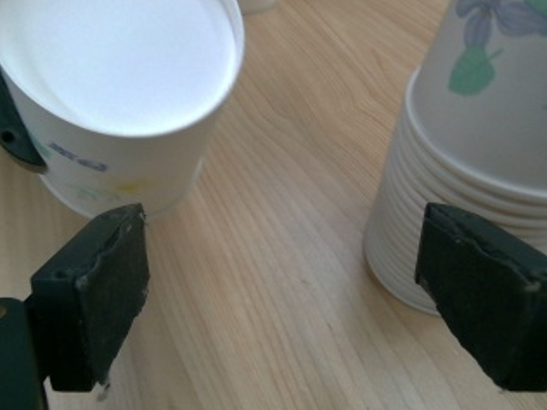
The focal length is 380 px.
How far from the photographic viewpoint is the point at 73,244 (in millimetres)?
73

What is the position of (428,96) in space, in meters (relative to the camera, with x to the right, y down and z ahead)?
(0.046, -0.032, 0.114)

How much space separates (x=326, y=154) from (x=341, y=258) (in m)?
0.073

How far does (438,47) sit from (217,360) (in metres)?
0.152

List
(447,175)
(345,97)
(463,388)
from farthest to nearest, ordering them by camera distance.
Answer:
(345,97) → (463,388) → (447,175)

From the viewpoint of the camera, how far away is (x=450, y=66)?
0.102 meters

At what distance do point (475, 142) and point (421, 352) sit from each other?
0.107m

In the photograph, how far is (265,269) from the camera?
0.198 m

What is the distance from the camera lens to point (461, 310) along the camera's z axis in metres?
0.082

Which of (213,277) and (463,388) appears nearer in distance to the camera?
(463,388)

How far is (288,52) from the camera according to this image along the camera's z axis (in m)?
0.308

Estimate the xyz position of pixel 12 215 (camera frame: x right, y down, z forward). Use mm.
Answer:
(-166, 7, 229)

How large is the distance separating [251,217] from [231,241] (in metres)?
0.019

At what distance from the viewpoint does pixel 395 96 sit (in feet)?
0.884

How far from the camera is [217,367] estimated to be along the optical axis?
171 millimetres

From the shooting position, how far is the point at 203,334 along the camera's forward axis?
0.590 ft

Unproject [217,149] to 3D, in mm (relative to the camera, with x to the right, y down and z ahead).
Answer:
(-38, -37, 250)

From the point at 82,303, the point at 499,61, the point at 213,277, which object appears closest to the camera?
the point at 82,303

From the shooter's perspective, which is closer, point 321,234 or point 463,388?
point 463,388

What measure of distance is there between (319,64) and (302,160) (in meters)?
0.100

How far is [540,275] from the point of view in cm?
6.5

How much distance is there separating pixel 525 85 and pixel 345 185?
14.0 cm

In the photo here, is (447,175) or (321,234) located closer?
(447,175)
